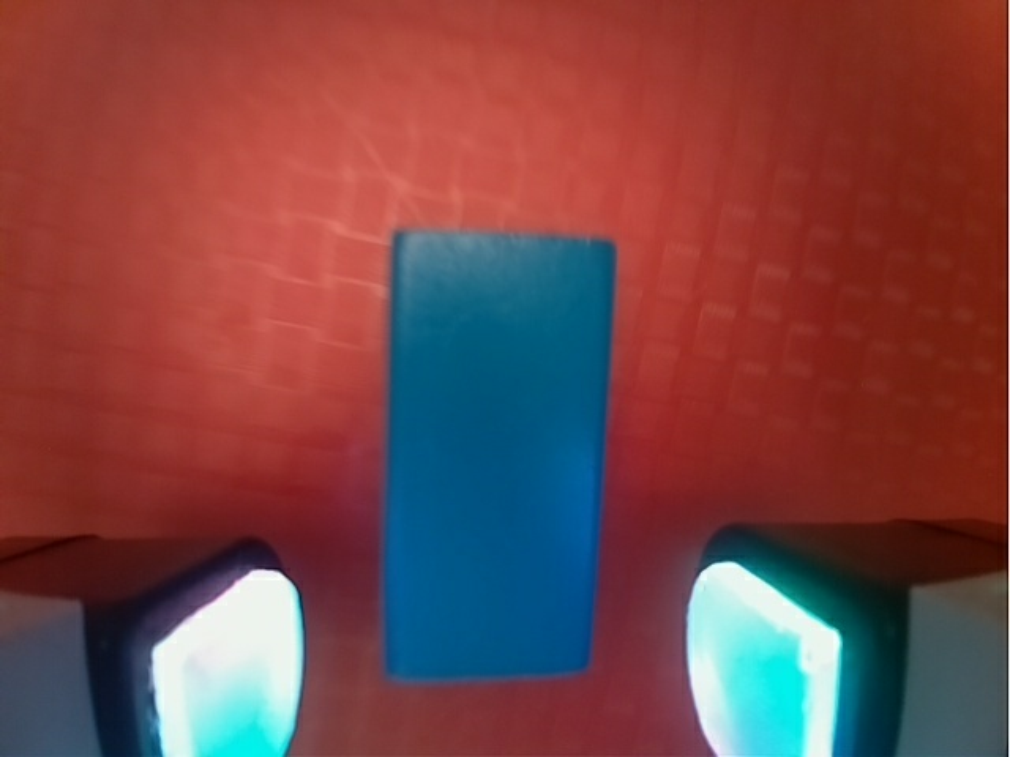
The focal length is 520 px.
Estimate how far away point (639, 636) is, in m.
0.089
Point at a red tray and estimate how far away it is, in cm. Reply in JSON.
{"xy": [821, 238], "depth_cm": 8.5}
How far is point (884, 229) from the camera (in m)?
0.086
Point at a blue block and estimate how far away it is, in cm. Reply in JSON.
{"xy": [497, 458], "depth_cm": 6.7}
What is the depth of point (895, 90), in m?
0.083
